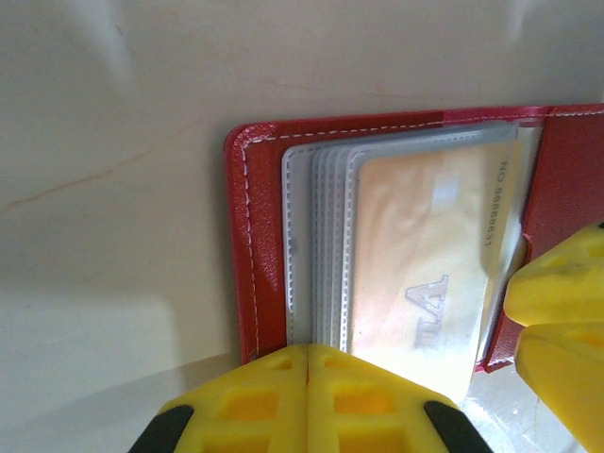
please estimate depth for pixel 572,195
Answer:
12.9 cm.
Compute the depth of the card at pixel 425,274 in camera coordinates.
Answer:
9.6 cm.
From where this photo was taken, how far away is pixel 286,382?
Answer:
7.2 cm.
Give an estimate of the distance between the card at pixel 425,274 and pixel 580,408.
Answer:
4.2 cm.
